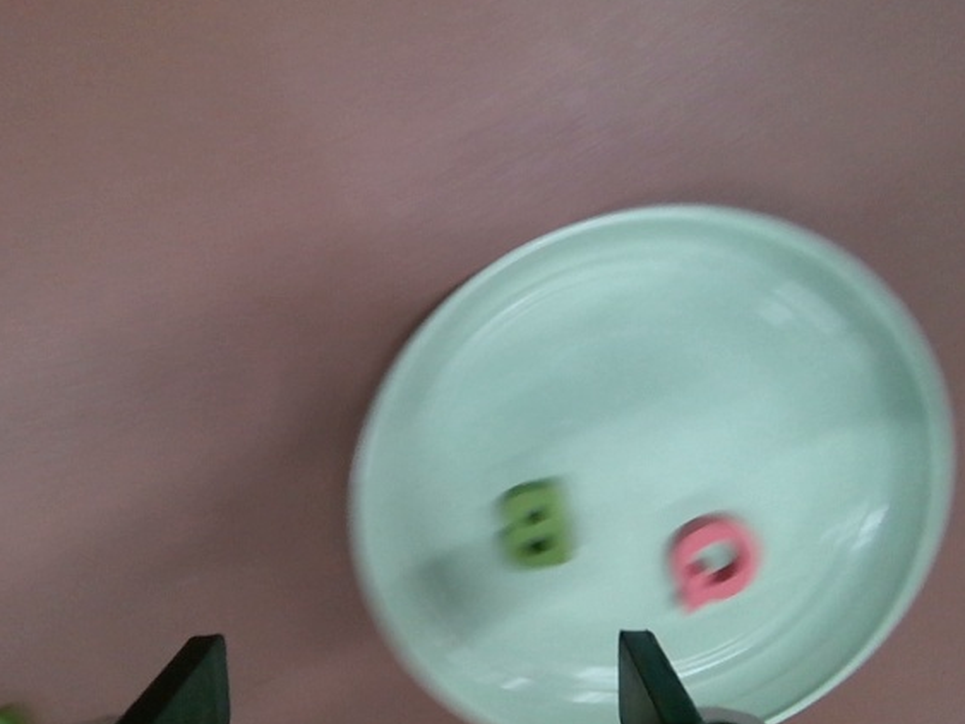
The gap between the jaw tips and the mint green plate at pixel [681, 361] is about 133mm.
